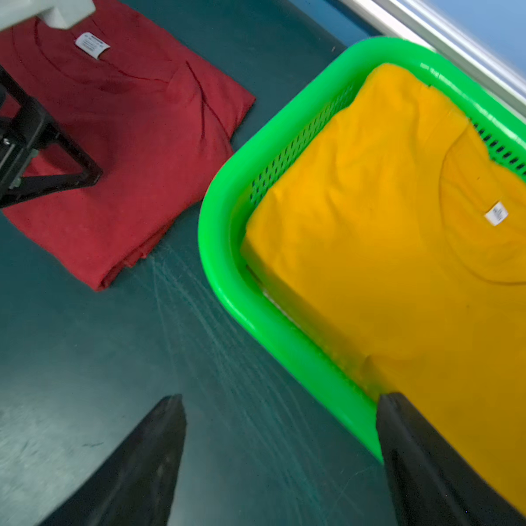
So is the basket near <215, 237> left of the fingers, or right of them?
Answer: left
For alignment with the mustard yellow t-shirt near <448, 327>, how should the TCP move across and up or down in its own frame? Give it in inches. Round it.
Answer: right by 6in, down by 3in
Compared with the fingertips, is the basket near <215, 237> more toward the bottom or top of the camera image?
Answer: top
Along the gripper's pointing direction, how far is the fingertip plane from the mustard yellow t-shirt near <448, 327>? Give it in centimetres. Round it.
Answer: 13cm
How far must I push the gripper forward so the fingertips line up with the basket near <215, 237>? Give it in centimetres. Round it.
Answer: 11cm
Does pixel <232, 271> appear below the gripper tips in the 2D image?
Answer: no
